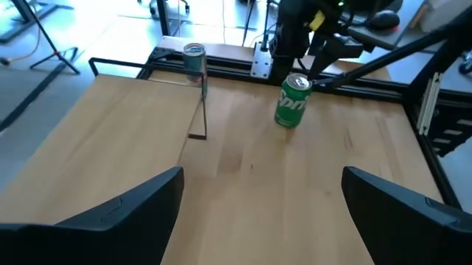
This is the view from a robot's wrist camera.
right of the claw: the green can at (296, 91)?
yes
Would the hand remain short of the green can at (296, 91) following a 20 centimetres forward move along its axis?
yes
